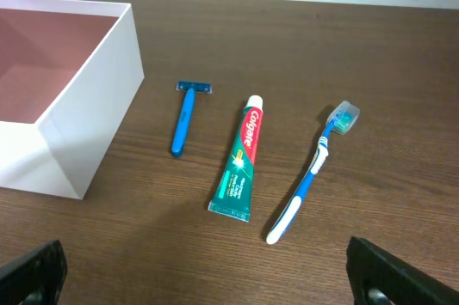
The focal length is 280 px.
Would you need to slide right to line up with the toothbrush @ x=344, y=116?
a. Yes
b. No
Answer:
a
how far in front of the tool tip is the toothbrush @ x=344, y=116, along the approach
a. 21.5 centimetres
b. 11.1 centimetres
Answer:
a
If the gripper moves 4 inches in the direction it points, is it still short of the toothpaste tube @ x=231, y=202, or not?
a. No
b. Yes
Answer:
b
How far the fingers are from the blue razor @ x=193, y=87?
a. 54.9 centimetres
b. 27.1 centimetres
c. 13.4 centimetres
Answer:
b
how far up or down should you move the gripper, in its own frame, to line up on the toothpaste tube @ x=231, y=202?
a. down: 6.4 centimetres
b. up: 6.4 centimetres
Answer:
a
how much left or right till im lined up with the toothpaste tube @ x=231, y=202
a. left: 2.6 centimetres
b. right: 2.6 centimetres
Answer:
b
